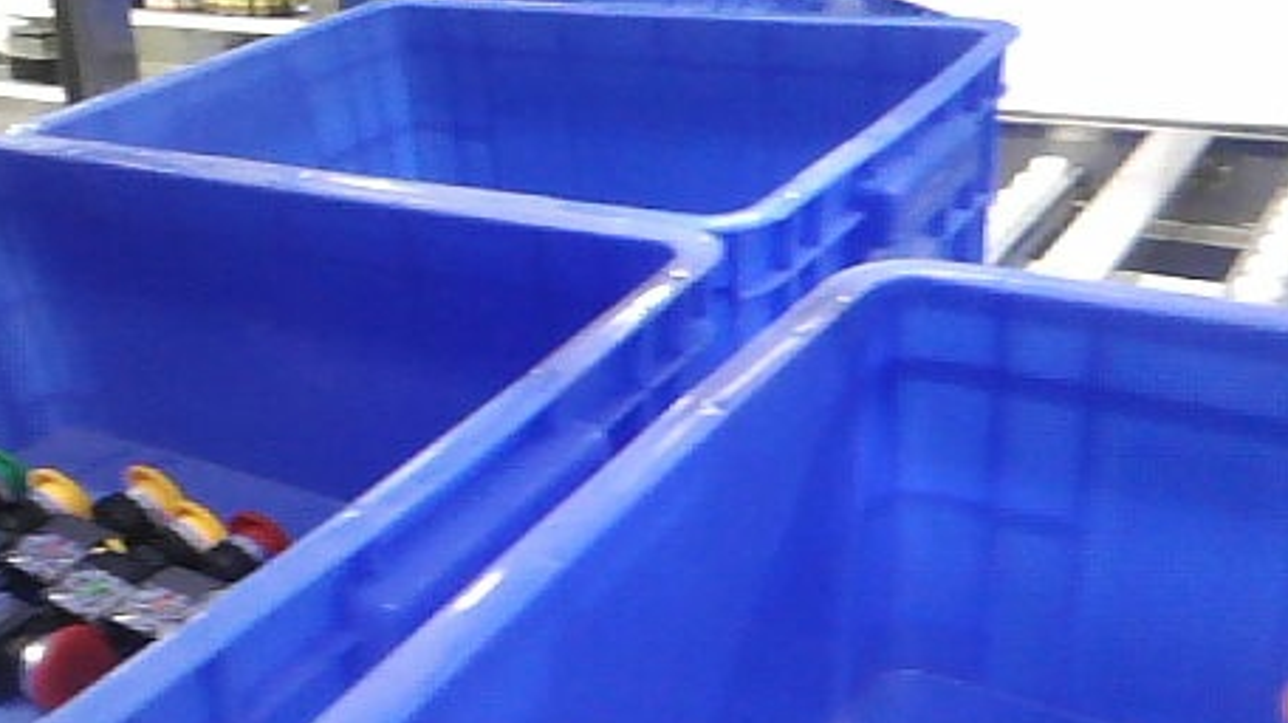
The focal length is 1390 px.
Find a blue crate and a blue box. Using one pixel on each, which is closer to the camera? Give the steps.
Blue crate: at (504, 117), depth ~ 90.7 cm
Blue box: at (950, 600), depth ~ 49.8 cm
Compare the depths: 49.8 < 90.7
Closer: blue box
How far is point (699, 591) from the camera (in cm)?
38.3
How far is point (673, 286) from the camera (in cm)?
45.6
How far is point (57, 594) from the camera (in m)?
0.575
